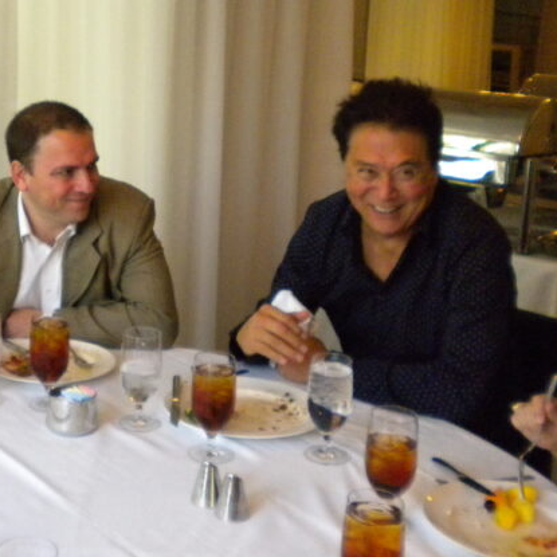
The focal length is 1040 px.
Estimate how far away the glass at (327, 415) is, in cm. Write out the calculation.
Endpoints: (329, 352), (329, 464)
Physical size ≈ 18.6 cm
Size in pixels = 464 - 352 = 112 px
Distance from the camera = focal length * physical size / size in pixels = 1040 * 18.6 / 112 = 172.7 cm
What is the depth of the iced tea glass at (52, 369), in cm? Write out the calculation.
Endpoints: (43, 316), (43, 410)
Physical size ≈ 17.2 cm
Size in pixels = 410 - 316 = 94 px
Distance from the camera = focal length * physical size / size in pixels = 1040 * 17.2 / 94 = 190.3 cm
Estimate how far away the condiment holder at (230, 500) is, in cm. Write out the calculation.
Endpoints: (236, 473), (229, 522)
Physical size ≈ 7.2 cm
Size in pixels = sqrt((236 - 229)^2 + (522 - 473)^2) = 49 px
Distance from the camera = focal length * physical size / size in pixels = 1040 * 7.2 / 49 = 152.8 cm
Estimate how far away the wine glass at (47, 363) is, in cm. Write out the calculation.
Endpoints: (43, 316), (43, 410)
Physical size ≈ 17.3 cm
Size in pixels = 410 - 316 = 94 px
Distance from the camera = focal length * physical size / size in pixels = 1040 * 17.3 / 94 = 191.4 cm
